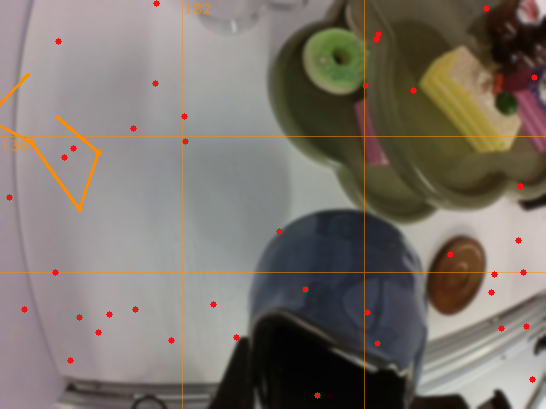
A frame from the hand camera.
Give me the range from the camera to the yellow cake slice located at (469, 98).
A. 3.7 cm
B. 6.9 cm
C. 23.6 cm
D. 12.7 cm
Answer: D
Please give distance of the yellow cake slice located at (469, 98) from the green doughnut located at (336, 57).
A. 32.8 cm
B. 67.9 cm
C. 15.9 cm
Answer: C
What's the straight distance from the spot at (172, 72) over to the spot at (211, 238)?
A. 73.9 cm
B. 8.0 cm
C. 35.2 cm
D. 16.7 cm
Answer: D
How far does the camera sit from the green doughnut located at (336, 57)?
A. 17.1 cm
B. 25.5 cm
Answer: B
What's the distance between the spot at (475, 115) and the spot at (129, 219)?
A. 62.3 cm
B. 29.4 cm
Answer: B
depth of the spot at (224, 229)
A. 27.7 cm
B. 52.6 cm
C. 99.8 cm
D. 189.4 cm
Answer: A
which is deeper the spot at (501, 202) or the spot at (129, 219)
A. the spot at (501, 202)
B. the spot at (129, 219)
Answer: A
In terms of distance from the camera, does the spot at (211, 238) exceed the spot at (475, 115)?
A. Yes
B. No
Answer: A
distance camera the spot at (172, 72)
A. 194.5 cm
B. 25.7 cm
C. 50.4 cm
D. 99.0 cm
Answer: B
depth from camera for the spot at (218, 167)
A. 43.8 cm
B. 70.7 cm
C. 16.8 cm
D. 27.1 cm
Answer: D
